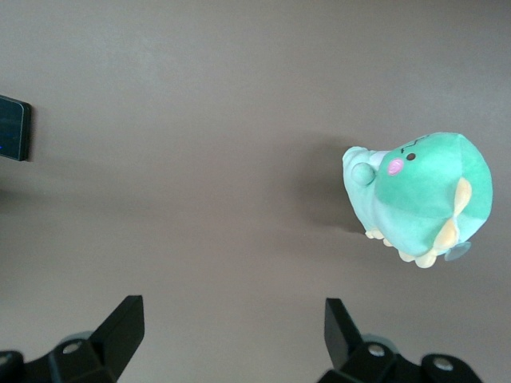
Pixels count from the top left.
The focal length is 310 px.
(1) How far sideways, vertically and forward or back is the green plush toy from the tool tip?
[a] 16.1 centimeters to the right, 4.3 centimeters up, 12.0 centimeters forward
[b] 16.1 centimeters to the left, 4.3 centimeters up, 12.0 centimeters forward
[c] 16.1 centimeters to the right, 4.3 centimeters down, 12.0 centimeters forward
[d] 16.1 centimeters to the left, 4.3 centimeters down, 12.0 centimeters forward
Solution: a
